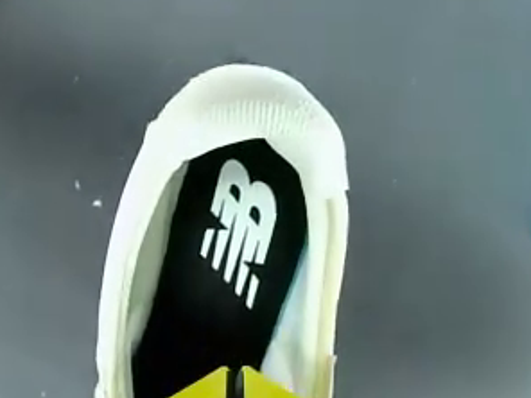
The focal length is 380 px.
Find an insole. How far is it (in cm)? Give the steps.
Pixel: (237, 237)
Edges: (164, 261), (285, 294)
Size in the image = √((285 - 164)² + (294 - 261)²) = 125 px
True size ≈ 5.3 cm
Depth = focal length × true size / size in the image = 380 × 5.3 / 125 = 16.1 cm
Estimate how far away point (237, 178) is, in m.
0.154
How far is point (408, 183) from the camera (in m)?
0.208
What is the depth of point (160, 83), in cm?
18.7
